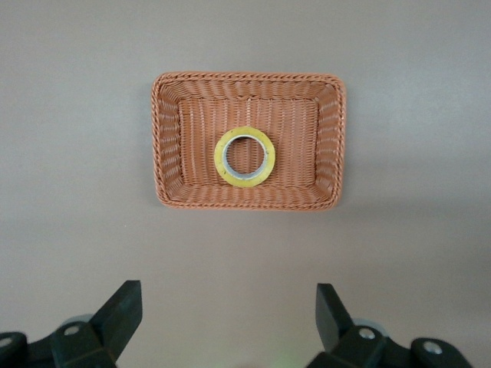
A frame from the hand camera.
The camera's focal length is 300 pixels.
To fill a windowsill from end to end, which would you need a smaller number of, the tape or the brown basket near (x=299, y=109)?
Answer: The brown basket.
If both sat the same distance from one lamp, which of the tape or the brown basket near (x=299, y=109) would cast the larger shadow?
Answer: The brown basket.
